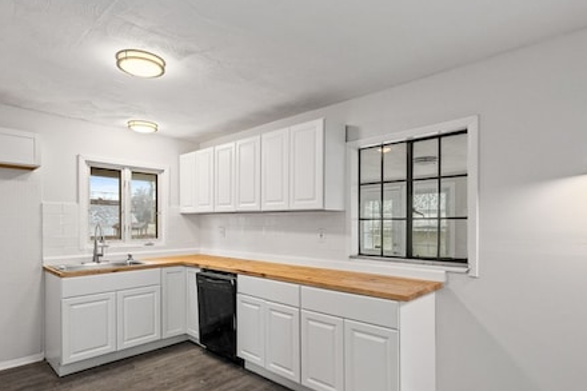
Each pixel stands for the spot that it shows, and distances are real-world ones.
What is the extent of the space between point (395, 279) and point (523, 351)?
0.91 meters

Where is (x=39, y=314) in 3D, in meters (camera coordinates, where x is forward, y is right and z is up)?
(3.39, -2.52, -1.18)

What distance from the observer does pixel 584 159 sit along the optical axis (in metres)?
2.25

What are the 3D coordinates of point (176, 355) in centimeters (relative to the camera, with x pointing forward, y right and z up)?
(353, -119, -164)

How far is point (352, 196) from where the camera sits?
11.0 ft

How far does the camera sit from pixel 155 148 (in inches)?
178

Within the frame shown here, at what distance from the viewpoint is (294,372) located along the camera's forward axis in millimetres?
2762

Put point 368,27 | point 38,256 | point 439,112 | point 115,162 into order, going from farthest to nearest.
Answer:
point 115,162, point 38,256, point 439,112, point 368,27

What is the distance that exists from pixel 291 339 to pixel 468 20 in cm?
242

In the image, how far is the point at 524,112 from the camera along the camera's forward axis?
2.49m

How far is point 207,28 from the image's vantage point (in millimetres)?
2174

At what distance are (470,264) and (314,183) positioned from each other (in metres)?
1.35

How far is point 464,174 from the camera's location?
2.79 meters

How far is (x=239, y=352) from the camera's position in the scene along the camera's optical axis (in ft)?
10.6

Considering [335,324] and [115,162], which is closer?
[335,324]

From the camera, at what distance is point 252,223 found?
4.24 metres

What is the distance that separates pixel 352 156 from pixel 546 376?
210 cm

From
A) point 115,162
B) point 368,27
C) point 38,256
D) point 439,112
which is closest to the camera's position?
point 368,27

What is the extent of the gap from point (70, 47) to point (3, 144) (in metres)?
1.41

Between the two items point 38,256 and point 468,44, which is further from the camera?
point 38,256

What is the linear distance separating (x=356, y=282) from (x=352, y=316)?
0.98 feet

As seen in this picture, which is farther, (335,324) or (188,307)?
(188,307)

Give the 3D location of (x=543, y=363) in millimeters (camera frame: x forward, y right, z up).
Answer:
(2282, 1548, -1054)
